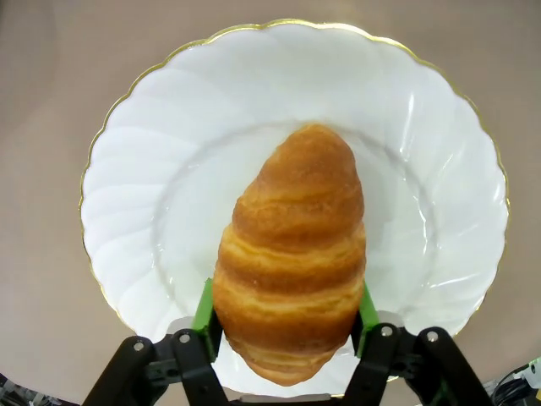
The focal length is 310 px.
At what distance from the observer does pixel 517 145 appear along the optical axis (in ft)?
0.38

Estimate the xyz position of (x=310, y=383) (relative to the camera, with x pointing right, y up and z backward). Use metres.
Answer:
(0.027, -0.117, -0.182)

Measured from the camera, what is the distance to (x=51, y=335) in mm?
222

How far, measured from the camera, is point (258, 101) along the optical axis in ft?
0.36

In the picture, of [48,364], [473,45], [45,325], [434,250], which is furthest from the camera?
[48,364]

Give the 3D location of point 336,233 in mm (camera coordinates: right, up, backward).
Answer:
(22, -8, -104)

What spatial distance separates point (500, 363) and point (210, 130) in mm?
294

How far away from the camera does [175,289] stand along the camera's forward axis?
0.520 ft

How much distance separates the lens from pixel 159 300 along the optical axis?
16.2 centimetres

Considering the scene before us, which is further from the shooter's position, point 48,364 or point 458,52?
point 48,364

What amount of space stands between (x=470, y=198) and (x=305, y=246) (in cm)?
8.1

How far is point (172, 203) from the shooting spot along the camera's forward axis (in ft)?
0.45

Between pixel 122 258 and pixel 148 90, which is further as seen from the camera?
pixel 122 258

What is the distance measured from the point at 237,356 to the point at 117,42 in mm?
185

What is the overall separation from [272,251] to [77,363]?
0.918ft

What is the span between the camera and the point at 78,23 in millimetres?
106

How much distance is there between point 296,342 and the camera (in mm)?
105
